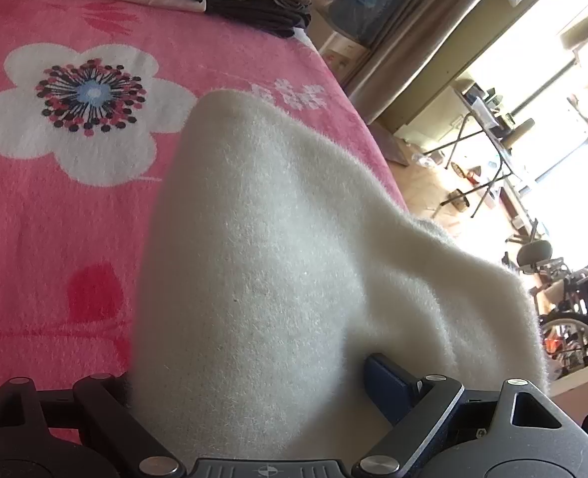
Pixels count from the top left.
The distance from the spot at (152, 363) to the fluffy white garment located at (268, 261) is 5.2 cm.
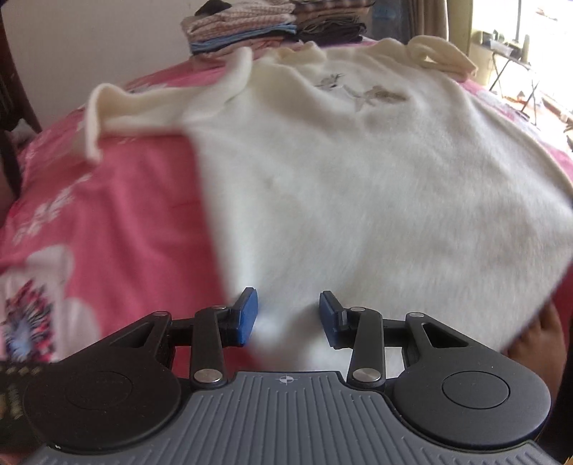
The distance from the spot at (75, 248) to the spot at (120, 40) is 158.8 cm.
